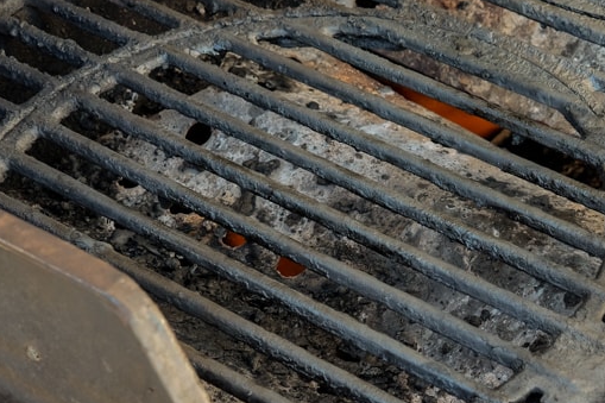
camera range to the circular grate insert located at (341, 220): 105 cm
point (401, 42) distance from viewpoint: 116 cm
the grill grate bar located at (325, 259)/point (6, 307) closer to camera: point (6, 307)
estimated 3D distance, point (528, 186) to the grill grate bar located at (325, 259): 12 cm
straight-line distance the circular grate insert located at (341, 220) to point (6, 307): 21 cm
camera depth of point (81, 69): 115 cm
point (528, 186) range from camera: 111 cm
